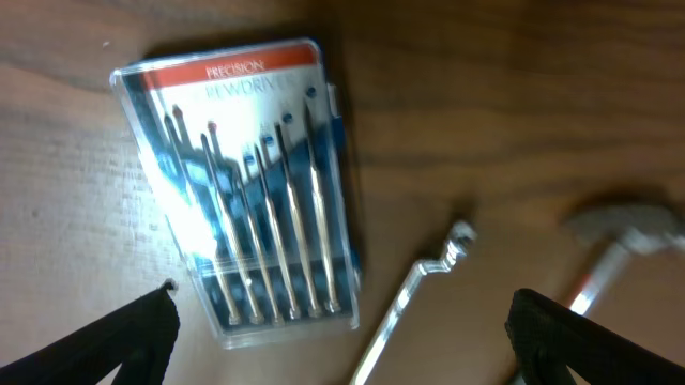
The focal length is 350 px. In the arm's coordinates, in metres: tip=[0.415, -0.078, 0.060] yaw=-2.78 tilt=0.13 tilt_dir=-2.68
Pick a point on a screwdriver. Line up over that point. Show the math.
Screwdriver: at (229, 228)
Where the gripper would land: (321, 207)
Gap right in the picture ≈ -0.042 m
Gap up in the picture ≈ -0.009 m
Picture right, in the arm's axes = (cos(yaw), sin(yaw)) = (cos(-2.78), sin(-2.78)) = (-0.935, -0.354)
Picture up, in the arm's axes = (-sin(yaw), cos(yaw)) = (0.354, -0.935)
Move = gap right × picture right + gap up × picture up = -0.042 × (-0.935, -0.354) + (-0.009) × (0.354, -0.935) = (0.036, 0.023) m
Goal = tip + move = (0.415, -0.078) + (0.036, 0.023) = (0.451, -0.055) m
Length of the move = √(0.036² + 0.023²) = 0.043 m
Lined up already (within 0.02 m)? 0.043 ≥ 0.02, so no
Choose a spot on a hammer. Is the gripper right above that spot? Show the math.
Hammer: at (643, 226)
Where the gripper would land: (321, 207)
Gap right in the picture ≈ 0.155 m
Gap up in the picture ≈ -0.012 m
Picture right, in the arm's axes = (cos(yaw), sin(yaw)) = (cos(-2.78), sin(-2.78)) = (-0.935, -0.354)
Picture up, in the arm's axes = (-sin(yaw), cos(yaw)) = (0.354, -0.935)
Move = gap right × picture right + gap up × picture up = 0.155 × (-0.935, -0.354) + (-0.012) × (0.354, -0.935) = (-0.149, -0.044) m
Goal = tip + move = (0.415, -0.078) + (-0.149, -0.044) = (0.266, -0.122) m
Length of the move = √((-0.149)² + (-0.044)²) = 0.155 m
Lined up (within 0.02 m)? 0.155 ≥ 0.02, so no
